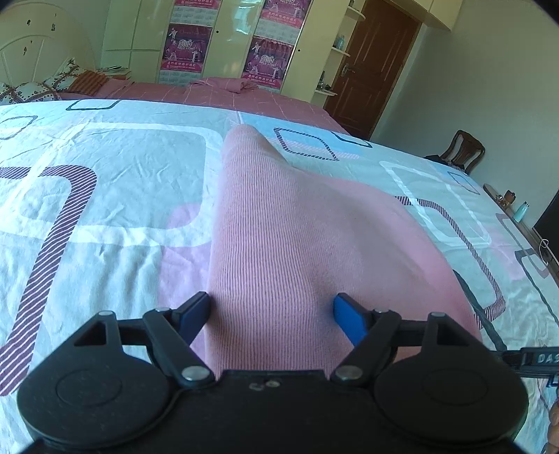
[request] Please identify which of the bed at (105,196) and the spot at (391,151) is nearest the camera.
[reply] bed at (105,196)
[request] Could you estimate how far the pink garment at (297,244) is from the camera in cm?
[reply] 16
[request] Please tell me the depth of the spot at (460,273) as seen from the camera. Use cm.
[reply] 30
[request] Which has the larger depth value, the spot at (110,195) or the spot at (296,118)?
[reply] spot at (296,118)
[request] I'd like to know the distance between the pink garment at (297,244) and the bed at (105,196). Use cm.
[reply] 19
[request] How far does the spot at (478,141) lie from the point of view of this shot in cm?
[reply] 171
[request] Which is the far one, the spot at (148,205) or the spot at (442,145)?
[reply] spot at (442,145)
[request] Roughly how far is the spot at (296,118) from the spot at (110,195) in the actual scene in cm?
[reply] 131
